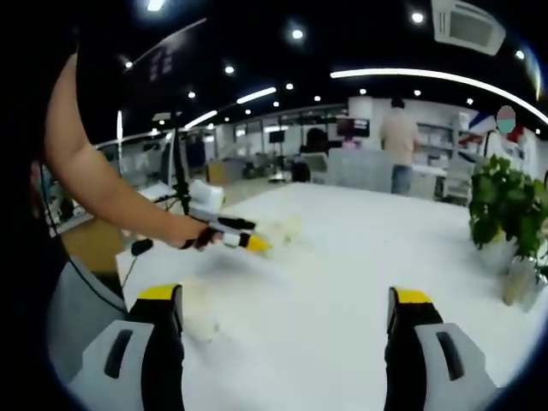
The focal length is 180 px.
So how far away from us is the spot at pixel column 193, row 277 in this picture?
38 centimetres
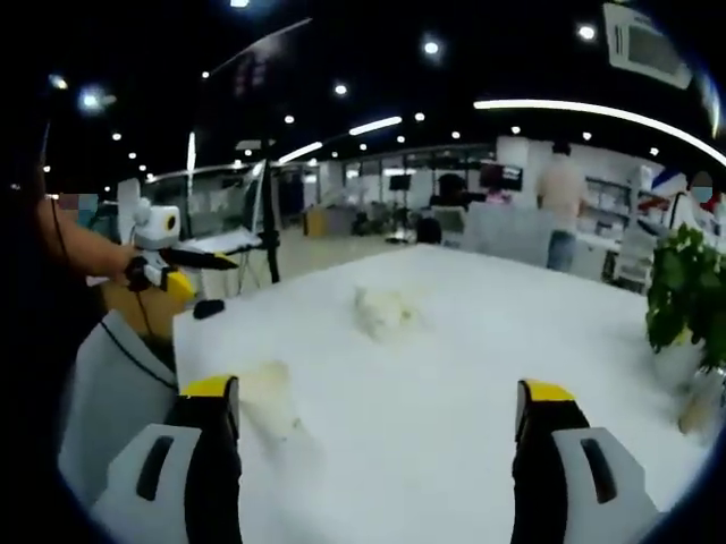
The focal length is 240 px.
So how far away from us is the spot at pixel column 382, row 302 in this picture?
43 centimetres
